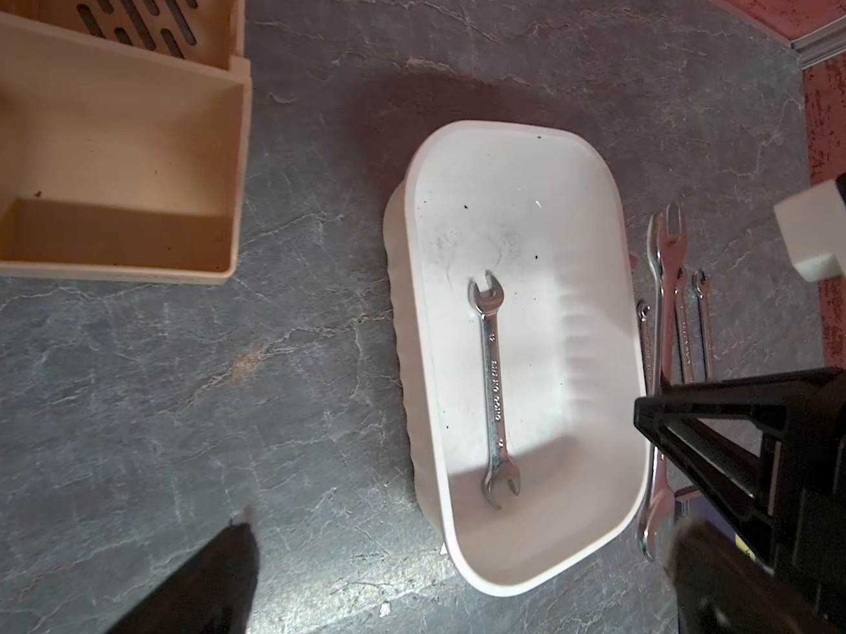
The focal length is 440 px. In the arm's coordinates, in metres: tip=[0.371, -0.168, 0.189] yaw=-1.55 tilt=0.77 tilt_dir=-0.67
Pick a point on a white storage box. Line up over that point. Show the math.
White storage box: at (609, 287)
Spot straight below the gripper: (299, 421)
Offset right in the image: about 0.201 m
Offset up in the image: about 0.077 m
Image right, in the arm's axes = (cos(yaw), sin(yaw)) = (cos(-1.55), sin(-1.55)) = (0.021, -1.000)
Image up, in the arm's axes = (-sin(yaw), cos(yaw)) = (1.000, 0.021)
Move = offset right * image right + offset up * image up = 0.201 * (0.021, -1.000) + 0.077 * (1.000, 0.021) = (0.081, -0.199) m
New position = tip + move = (0.371, -0.168) + (0.081, -0.199) = (0.452, -0.367) m
Length of the move = sqrt(0.081^2 + (-0.199)^2) = 0.215 m
Lined up to begin with (within 0.02 m)? 0.215 >= 0.02, so no
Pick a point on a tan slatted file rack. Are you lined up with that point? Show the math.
Tan slatted file rack: at (50, 145)
Spot straight below the gripper: (299, 421)
Offset right in the image: about -0.110 m
Offset up in the image: about 0.123 m
Image right, in the arm's axes = (cos(yaw), sin(yaw)) = (cos(-1.55), sin(-1.55)) = (0.021, -1.000)
Image up, in the arm's axes = (-sin(yaw), cos(yaw)) = (1.000, 0.021)
Move = offset right * image right + offset up * image up = -0.110 * (0.021, -1.000) + 0.123 * (1.000, 0.021) = (0.121, 0.113) m
New position = tip + move = (0.371, -0.168) + (0.121, 0.113) = (0.492, -0.055) m
Length of the move = sqrt(0.121^2 + 0.113^2) = 0.166 m
Lined up (within 0.02 m)? 0.166 >= 0.02, so no
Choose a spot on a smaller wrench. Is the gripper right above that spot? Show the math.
Smaller wrench: at (494, 380)
Spot straight below the gripper: (299, 421)
Offset right in the image: about 0.130 m
Offset up in the image: about 0.015 m
Image right, in the arm's axes = (cos(yaw), sin(yaw)) = (cos(-1.55), sin(-1.55)) = (0.021, -1.000)
Image up, in the arm's axes = (-sin(yaw), cos(yaw)) = (1.000, 0.021)
Move = offset right * image right + offset up * image up = 0.130 * (0.021, -1.000) + 0.015 * (1.000, 0.021) = (0.018, -0.130) m
New position = tip + move = (0.371, -0.168) + (0.018, -0.130) = (0.389, -0.298) m
Length of the move = sqrt(0.018^2 + (-0.130)^2) = 0.131 m
Lined up (within 0.02 m)? 0.131 >= 0.02, so no
